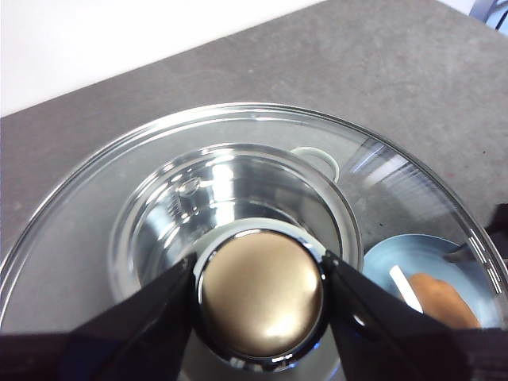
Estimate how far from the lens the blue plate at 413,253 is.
48 centimeters.
